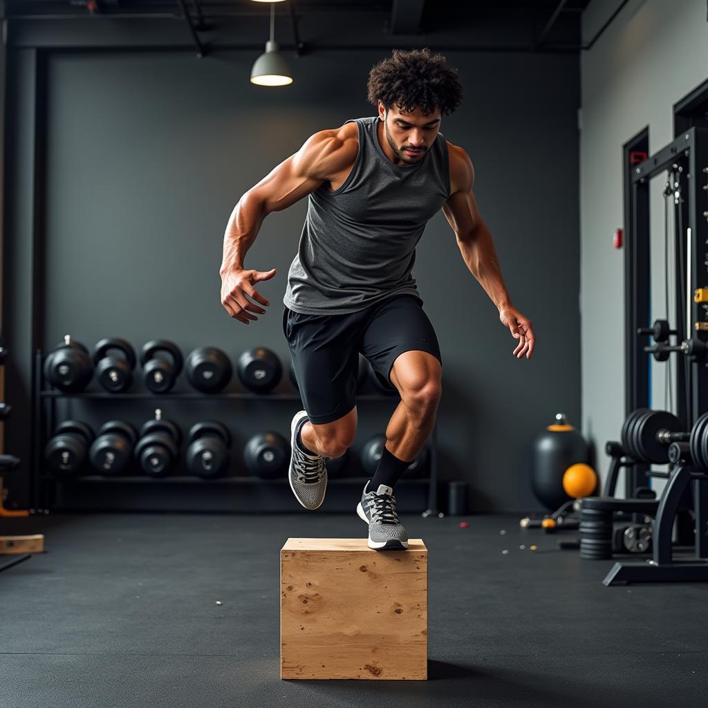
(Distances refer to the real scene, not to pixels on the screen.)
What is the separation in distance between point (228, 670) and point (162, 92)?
4965mm

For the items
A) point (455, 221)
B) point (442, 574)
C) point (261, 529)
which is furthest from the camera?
point (261, 529)

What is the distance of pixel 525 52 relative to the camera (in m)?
6.55

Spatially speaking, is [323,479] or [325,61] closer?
[323,479]

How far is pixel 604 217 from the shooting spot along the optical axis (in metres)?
6.02

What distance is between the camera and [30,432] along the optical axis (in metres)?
6.35

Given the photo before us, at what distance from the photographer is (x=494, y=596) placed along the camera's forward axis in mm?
3602

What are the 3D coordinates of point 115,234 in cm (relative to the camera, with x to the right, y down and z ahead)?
(-169, -85, 652)

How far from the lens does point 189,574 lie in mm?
4062

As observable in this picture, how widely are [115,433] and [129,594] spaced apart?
2.51 metres

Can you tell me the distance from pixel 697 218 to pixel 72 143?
4.44 metres

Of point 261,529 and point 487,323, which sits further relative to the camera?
point 487,323

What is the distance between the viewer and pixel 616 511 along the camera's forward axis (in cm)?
436

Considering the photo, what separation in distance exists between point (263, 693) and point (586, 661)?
3.12 feet

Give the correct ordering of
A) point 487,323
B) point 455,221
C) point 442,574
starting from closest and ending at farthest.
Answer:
point 455,221, point 442,574, point 487,323

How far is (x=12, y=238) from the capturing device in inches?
252

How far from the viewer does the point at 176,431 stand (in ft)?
20.2

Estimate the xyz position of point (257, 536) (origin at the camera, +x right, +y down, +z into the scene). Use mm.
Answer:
(-545, 1030, 5207)

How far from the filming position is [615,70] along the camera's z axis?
5.81 metres

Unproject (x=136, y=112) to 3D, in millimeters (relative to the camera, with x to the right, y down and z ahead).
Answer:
(-1548, -1720, 6555)

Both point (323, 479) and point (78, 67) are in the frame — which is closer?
point (323, 479)

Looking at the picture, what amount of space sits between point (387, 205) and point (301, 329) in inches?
17.1

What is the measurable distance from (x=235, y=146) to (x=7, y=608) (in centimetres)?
401
